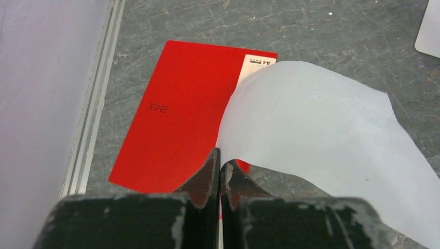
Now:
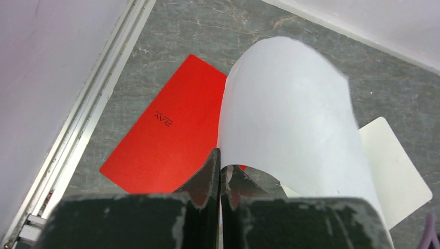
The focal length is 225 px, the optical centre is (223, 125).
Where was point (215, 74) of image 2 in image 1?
[199, 49]
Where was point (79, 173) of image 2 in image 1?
[90, 189]
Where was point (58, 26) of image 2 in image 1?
[31, 50]
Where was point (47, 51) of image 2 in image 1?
[26, 76]
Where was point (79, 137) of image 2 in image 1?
[85, 157]
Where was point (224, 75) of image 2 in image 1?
[208, 45]
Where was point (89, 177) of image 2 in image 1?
[101, 191]
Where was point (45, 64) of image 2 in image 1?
[29, 89]
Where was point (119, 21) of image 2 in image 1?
[97, 43]
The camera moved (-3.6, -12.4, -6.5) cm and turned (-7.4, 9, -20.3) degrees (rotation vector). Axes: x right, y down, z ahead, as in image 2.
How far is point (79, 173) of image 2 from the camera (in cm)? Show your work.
Same point in image 1: (90, 189)
Lens distortion: small
With the camera's turn undone = (90, 189) rotated by (7.4, -9, 20.3) degrees = (29, 104)
Parallax in y = 104 − 173 = -69 px
Pixels from centre = 104 − 125 = -21 px
Depth = (focal length × move down − pixels from centre × move ahead) ÷ parallax = (225 × (-12.4) − (-21) × (-6.5)) ÷ (-69) = (-2790 − 136.5) ÷ (-69) = -2926.5 ÷ (-69) = 42.4 cm
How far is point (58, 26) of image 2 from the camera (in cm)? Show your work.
Same point in image 1: (31, 50)
Lens distortion: small
With the camera's turn undone = (31, 50) rotated by (7.4, -9, 20.3) degrees = (-3, -86)
Parallax in y = -86 − 26 = -112 px
Pixels from centre = -86 − 125 = -211 px
Depth = (focal length × move down − pixels from centre × move ahead) ÷ parallax = (225 × (-12.4) − (-211) × (-6.5)) ÷ (-112) = (-2790 − 1371.5) ÷ (-112) = -4161.5 ÷ (-112) = 37.2 cm
